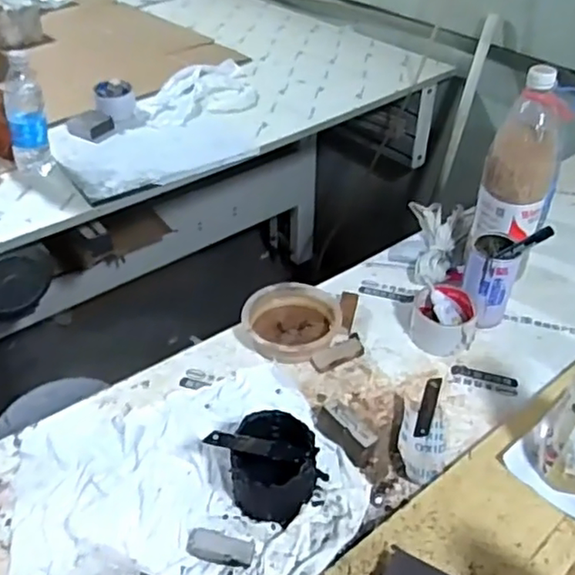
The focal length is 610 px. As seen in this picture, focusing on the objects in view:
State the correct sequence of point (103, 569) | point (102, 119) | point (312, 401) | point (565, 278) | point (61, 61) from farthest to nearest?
point (61, 61) > point (102, 119) > point (565, 278) > point (312, 401) > point (103, 569)

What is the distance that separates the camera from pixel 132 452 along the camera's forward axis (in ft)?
2.189

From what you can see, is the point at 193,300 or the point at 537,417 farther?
the point at 193,300

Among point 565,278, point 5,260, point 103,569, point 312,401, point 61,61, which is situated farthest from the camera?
point 61,61

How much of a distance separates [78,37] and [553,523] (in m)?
1.610

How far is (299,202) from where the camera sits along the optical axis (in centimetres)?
194.3

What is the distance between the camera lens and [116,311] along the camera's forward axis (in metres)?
1.939

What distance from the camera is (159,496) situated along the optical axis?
0.632 metres

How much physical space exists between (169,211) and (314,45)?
58.5cm

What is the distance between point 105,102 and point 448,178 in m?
0.795

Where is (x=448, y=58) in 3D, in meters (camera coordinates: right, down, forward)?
(0.393, -0.560, 1.480)

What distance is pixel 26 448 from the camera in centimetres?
67.5

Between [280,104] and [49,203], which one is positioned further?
[280,104]

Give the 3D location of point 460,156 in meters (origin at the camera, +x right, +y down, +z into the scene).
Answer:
(0.406, -0.307, 1.421)

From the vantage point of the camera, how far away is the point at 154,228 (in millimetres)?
1612

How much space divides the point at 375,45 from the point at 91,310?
1.159 metres

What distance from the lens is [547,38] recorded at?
1247 mm

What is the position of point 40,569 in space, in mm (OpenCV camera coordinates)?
(-234, 267, 574)

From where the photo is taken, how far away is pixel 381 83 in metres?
1.398

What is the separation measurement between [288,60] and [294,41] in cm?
14.2

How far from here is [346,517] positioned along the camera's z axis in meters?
0.611

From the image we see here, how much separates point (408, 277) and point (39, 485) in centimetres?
56.1

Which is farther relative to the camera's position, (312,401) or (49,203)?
(49,203)
